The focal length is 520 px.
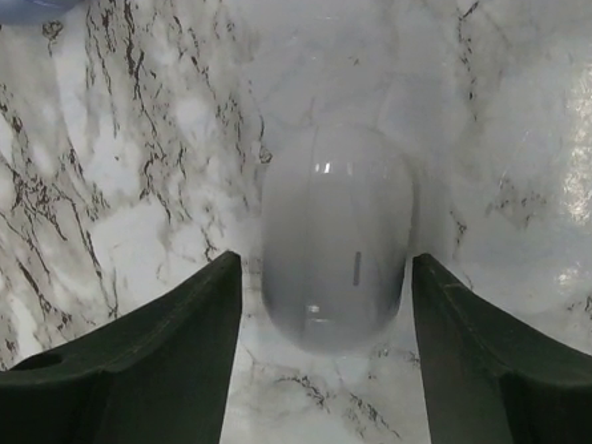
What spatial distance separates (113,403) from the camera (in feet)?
0.234

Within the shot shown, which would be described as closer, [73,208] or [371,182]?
[371,182]

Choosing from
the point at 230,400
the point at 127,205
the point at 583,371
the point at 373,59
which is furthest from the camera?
the point at 230,400

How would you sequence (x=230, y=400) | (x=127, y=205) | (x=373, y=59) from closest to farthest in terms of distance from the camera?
(x=373, y=59), (x=127, y=205), (x=230, y=400)

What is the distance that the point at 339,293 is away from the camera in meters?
0.144

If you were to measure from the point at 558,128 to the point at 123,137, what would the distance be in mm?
124

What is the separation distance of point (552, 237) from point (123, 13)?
0.136m

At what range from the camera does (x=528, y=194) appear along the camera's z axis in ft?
0.456

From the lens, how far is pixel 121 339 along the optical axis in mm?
91

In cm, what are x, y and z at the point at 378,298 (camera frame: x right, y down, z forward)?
(2.3, 2.1, 14.4)

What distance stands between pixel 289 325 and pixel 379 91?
2.83 inches

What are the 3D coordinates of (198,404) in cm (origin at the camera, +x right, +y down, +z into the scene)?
(-2.0, 3.7, 11.0)

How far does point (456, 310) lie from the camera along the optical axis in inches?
3.85

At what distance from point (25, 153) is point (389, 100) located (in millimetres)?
114

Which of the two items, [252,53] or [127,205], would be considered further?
[127,205]

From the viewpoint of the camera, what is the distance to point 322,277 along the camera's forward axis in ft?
0.470

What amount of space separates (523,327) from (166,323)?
64 millimetres

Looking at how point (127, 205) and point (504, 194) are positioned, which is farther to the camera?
point (127, 205)

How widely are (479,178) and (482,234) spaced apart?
0.017m

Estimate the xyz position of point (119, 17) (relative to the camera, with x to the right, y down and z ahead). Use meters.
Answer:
(-0.049, -0.057, 0.147)

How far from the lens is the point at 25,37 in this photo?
0.156 metres

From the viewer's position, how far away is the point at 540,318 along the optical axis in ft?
0.499

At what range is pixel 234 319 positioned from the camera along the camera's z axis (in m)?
0.141
